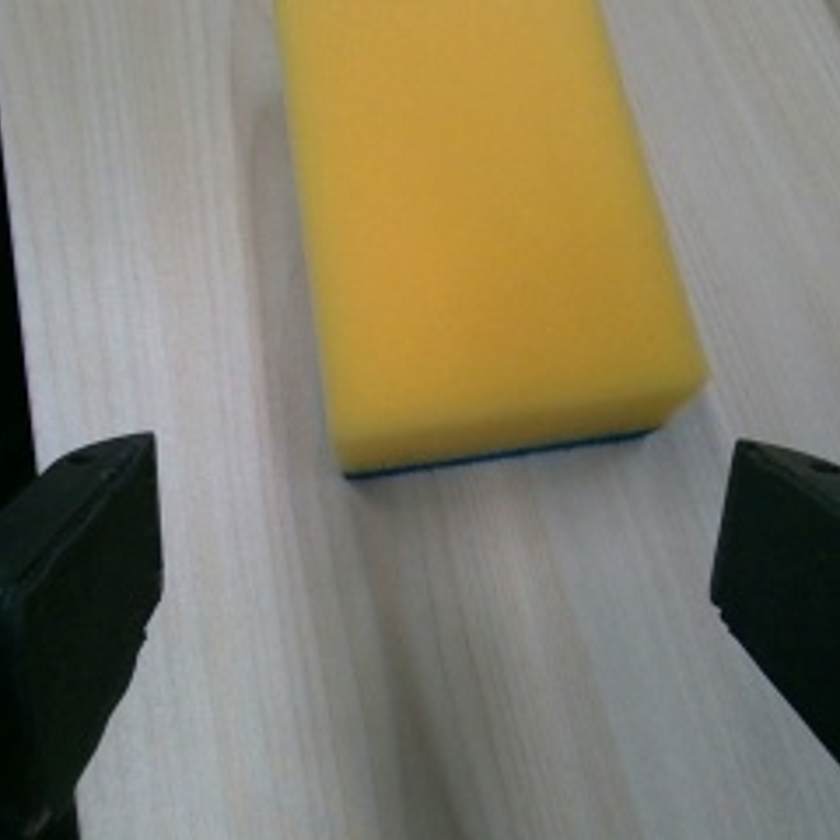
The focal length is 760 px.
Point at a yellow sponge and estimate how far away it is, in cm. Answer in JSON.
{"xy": [509, 341], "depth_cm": 13.6}
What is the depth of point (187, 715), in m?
0.153
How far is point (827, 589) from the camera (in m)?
0.075
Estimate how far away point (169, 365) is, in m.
0.175
